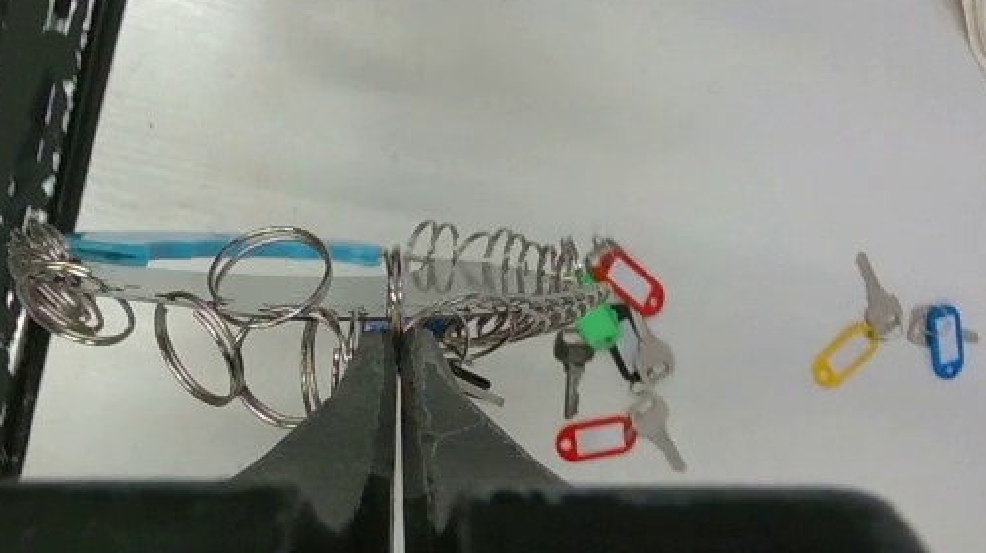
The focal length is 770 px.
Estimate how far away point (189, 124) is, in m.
0.40
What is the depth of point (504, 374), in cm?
43.2
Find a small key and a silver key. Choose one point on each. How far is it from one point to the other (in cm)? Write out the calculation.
Small key: at (886, 313), depth ≈ 47.5 cm
Silver key: at (650, 412), depth ≈ 44.9 cm
Difference in the image plane ≈ 16.6 cm
Depth difference = 47.5 - 44.9 = 2.6 cm
Distance = √(difference in the image plane² + depth difference²) = √(16.6² + 2.6²) = 16.8 cm
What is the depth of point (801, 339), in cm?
46.6
